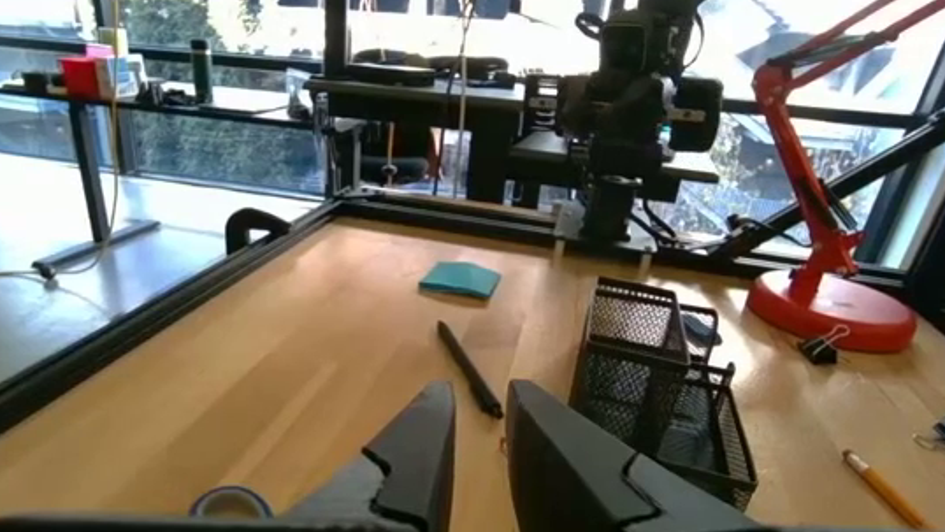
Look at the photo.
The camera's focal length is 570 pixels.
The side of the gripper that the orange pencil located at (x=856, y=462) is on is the right.
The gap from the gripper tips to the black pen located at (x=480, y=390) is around 31.7cm.
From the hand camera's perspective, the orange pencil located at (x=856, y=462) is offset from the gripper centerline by 16.9cm down.
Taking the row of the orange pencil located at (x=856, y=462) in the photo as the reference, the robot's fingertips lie above it.
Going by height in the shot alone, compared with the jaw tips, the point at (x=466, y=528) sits lower.
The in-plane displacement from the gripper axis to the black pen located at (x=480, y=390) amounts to 3.3cm right and 14.5cm down.
